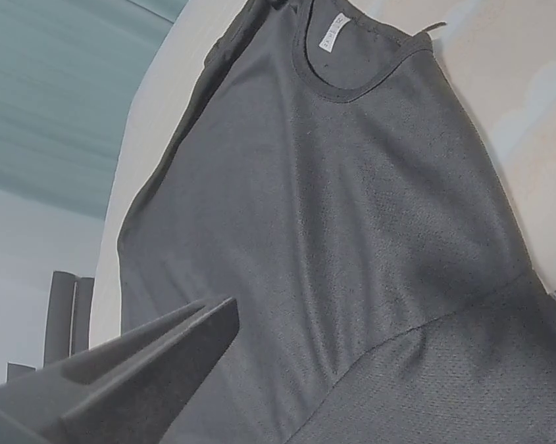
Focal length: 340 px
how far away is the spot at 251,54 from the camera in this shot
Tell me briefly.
The camera is 35.8 centimeters from the spot at 251,54.
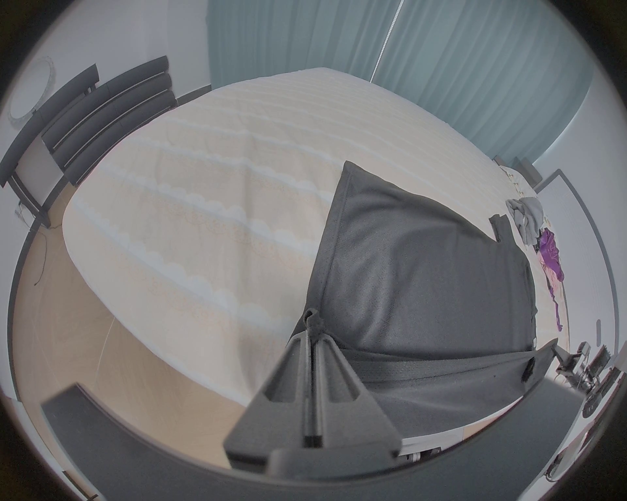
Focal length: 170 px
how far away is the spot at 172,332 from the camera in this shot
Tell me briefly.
The camera is 11.1 centimeters from the spot at 172,332.
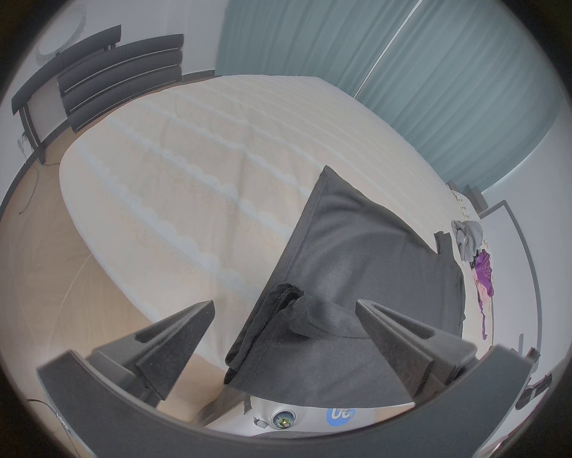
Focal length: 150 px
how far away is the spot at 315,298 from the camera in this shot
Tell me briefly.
The camera is 15.2 centimeters from the spot at 315,298.
